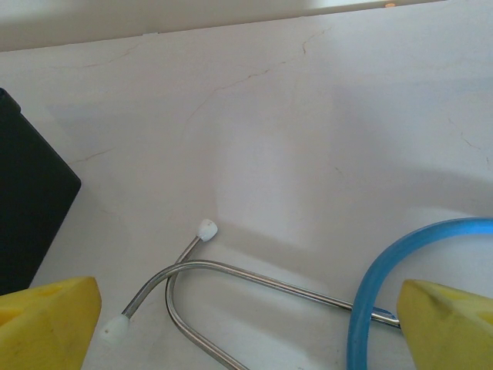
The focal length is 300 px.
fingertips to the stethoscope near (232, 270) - 78 mm
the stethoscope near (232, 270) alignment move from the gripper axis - 9 mm to the left, then 47 mm down
